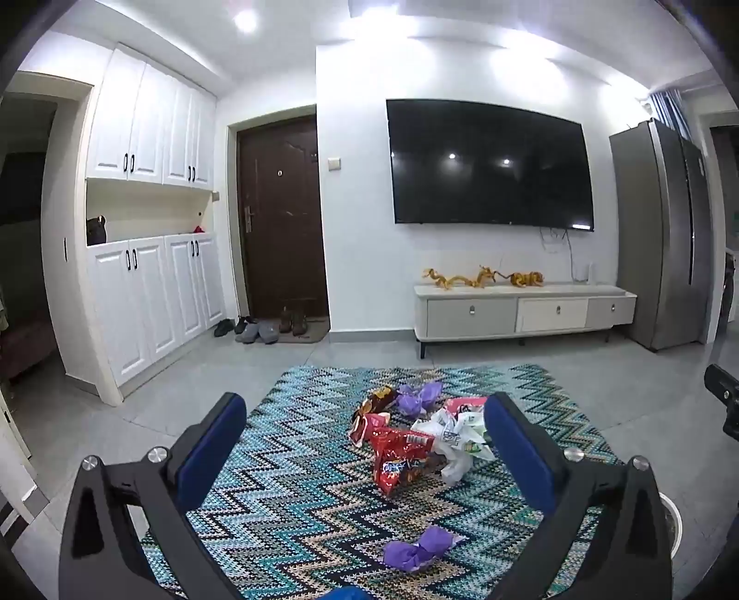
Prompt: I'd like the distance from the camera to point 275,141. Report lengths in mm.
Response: 2249mm

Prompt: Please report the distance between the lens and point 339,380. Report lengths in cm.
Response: 58.0cm

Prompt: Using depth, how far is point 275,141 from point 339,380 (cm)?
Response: 254.7cm

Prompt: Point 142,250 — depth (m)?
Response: 1.419m

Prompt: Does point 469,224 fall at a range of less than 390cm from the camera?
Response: Yes

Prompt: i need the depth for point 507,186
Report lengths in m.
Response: 1.590m

